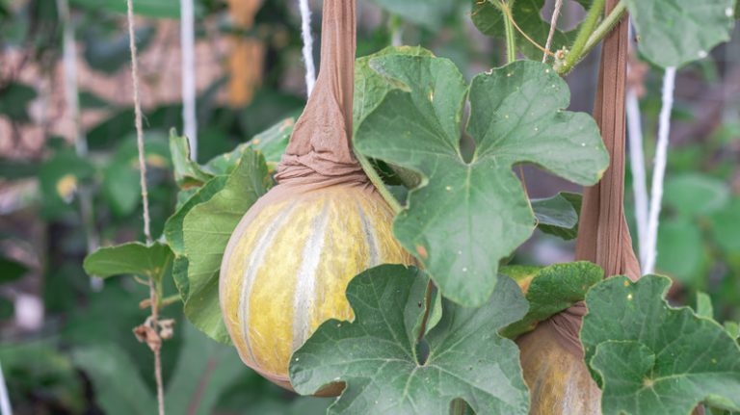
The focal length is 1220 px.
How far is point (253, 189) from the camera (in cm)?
90.3
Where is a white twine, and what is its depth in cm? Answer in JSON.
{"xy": [658, 170], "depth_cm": 102.0}
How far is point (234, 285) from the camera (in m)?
0.825
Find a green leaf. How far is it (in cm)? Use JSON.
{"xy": [484, 183], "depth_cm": 73.6}
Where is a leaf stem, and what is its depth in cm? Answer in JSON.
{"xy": [378, 182], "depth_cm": 81.9}
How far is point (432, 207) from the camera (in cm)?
72.6
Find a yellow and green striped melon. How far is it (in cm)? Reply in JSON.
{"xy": [299, 269], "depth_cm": 79.8}
